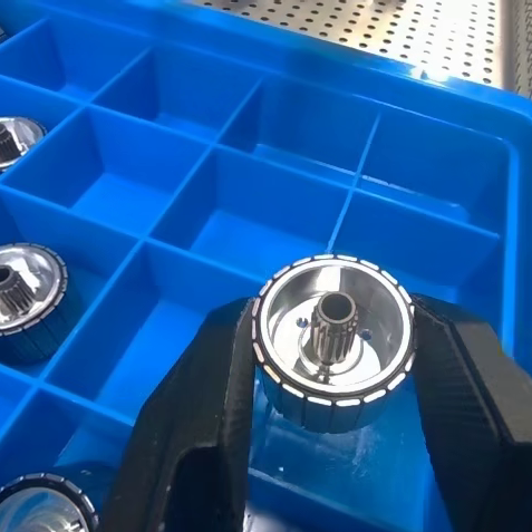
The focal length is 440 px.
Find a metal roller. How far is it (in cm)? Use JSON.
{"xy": [334, 340], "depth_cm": 8.9}
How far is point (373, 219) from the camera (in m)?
0.165
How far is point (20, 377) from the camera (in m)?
0.109
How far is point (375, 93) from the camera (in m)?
0.181
